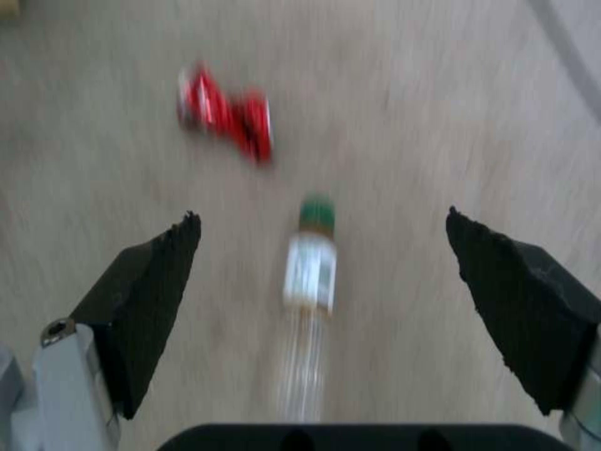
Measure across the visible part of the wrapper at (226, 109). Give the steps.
Actual size ≈ 11.0 cm
Edge pixels: (179, 84), (271, 133)
Size in the image = √((271 − 179)² + (133 − 84)²) = 104 px
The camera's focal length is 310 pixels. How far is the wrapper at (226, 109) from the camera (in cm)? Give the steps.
Distance from the camera = focal length × actual size ÷ size in the image = 310 × 11.0 ÷ 104 = 32.8 cm
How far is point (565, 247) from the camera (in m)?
0.38
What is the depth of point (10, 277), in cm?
30.1
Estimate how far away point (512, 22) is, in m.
0.47
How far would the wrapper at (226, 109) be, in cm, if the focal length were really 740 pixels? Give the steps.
Distance from the camera = focal length × actual size ÷ size in the image = 740 × 11.0 ÷ 104 = 78.3 cm
